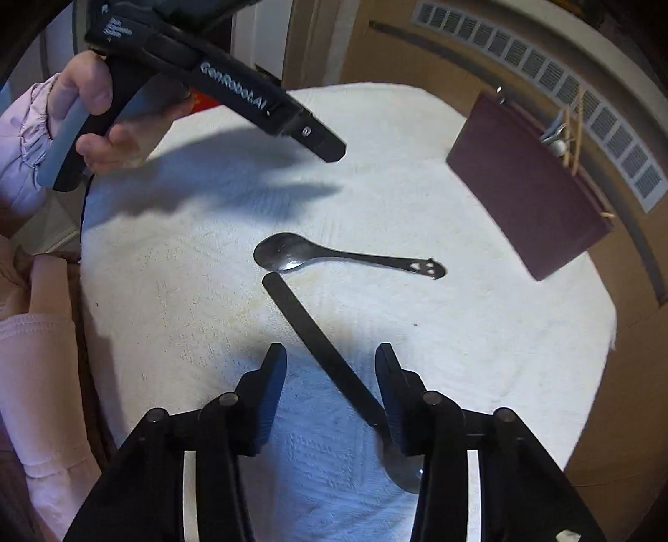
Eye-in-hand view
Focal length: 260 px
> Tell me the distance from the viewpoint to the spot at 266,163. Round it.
20 centimetres
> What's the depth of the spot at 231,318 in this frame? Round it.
14 centimetres
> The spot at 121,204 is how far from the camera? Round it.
16 centimetres
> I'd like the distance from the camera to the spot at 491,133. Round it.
18 centimetres
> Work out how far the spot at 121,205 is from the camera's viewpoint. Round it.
16 centimetres
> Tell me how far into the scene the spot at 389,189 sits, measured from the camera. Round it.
21 centimetres
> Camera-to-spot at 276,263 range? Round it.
16 centimetres
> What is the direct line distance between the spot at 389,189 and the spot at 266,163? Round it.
11 centimetres
